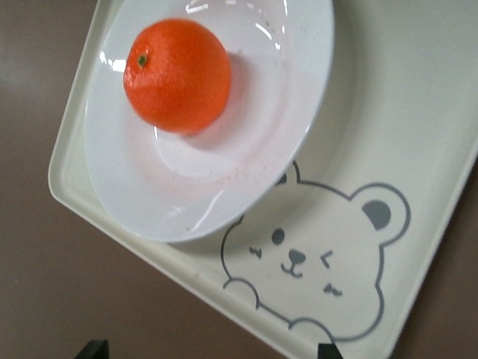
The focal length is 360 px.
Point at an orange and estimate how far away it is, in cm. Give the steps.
Location: (178, 76)
Edges: (166, 130), (190, 21)
Span in pixels = √((190 − 166)² + (130 − 21)²) = 112 px
Physical span ≈ 7.0 cm
Depth = focal length × physical span ÷ span in pixels = 360 × 7.0 ÷ 112 = 22.5 cm
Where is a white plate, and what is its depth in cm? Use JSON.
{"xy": [218, 183], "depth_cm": 24.9}
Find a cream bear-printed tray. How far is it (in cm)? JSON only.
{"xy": [439, 164], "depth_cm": 17.4}
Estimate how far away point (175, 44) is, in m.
0.218
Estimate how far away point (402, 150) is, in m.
0.185
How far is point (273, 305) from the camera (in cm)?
21.6
